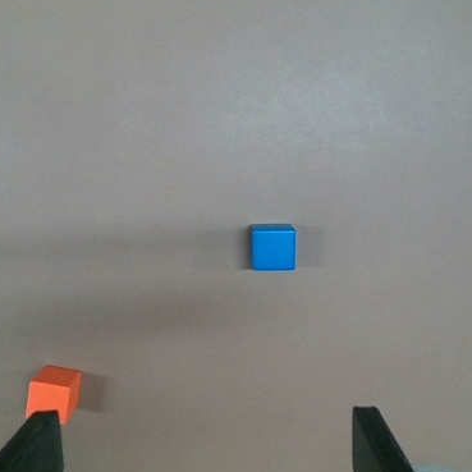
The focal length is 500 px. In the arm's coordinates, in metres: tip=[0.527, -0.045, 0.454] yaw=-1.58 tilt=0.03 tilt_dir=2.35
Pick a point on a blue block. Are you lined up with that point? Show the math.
Blue block: at (271, 239)
Going straight down, the gripper lands at: (235, 233)
Error right in the image ≈ 0.042 m
Error up in the image ≈ -0.002 m
Image right, in the arm's axes = (cos(yaw), sin(yaw)) = (cos(-1.58), sin(-1.58)) = (-0.009, -1.000)
Image up, in the arm's axes = (-sin(yaw), cos(yaw)) = (1.000, -0.009)
Move = error right × image right + error up × image up = 0.042 × (-0.009, -1.000) + (-0.002) × (1.000, -0.009) = (-0.002, -0.042) m
New position = tip + move = (0.527, -0.045) + (-0.002, -0.042) = (0.525, -0.087) m
Length of the move = √((-0.002)² + (-0.042)²) = 0.042 m
Lined up (within 0.02 m)? 0.042 ≥ 0.02, so no
